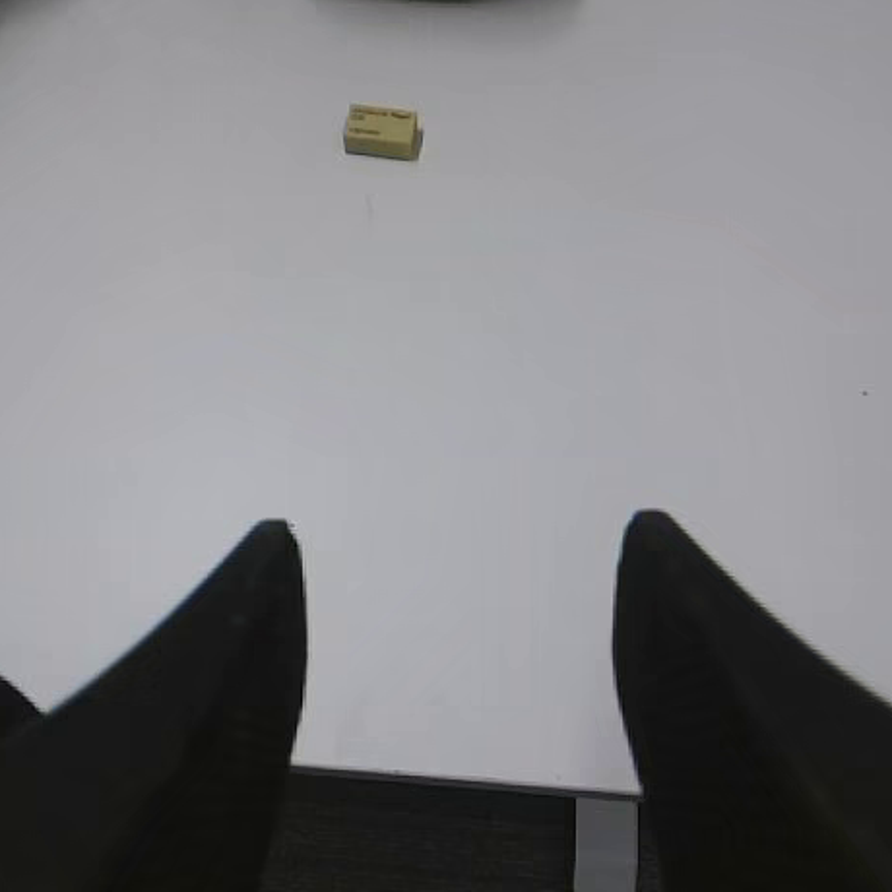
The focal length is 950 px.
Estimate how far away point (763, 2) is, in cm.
49.6
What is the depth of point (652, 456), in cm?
36.3
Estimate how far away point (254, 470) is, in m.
0.356
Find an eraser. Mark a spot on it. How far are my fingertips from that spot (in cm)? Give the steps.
Where the fingertips would meet: pixel (466, 590), depth ≈ 12.1 cm
Eraser: pixel (379, 130), depth ≈ 43.5 cm
Ahead = object depth - fingertip depth = 43.5 - 12.1 = 31.4 cm
Right of the fingertips ≈ -4.3 cm
Down from the fingertips ≈ -14.4 cm
Total distance = √(ahead² + right² + down²) = √(31.4² + (-4.3)² + (-14.4)²) = 34.8 cm
